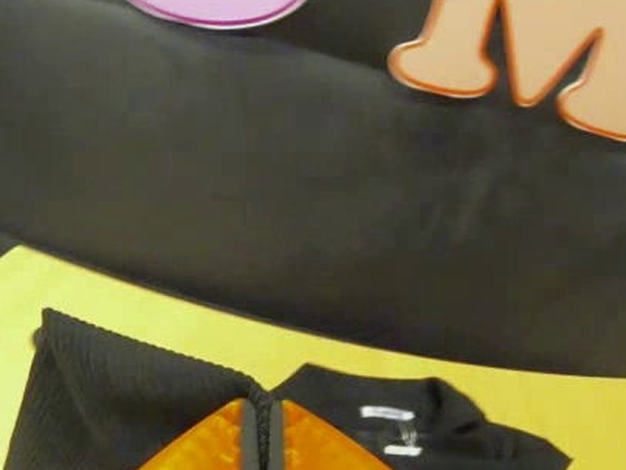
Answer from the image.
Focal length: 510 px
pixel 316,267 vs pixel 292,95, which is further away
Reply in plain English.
Pixel 316,267 is farther.
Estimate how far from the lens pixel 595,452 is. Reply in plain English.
18.2 inches, roughly.
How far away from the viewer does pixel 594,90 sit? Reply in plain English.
Roughly 18.1 inches from the viewpoint.
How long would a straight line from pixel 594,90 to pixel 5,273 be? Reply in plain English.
I get 27.3 inches.
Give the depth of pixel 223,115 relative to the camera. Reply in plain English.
It's roughly 20.0 inches from the lens.
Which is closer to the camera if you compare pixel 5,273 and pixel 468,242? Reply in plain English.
I'd say pixel 5,273.
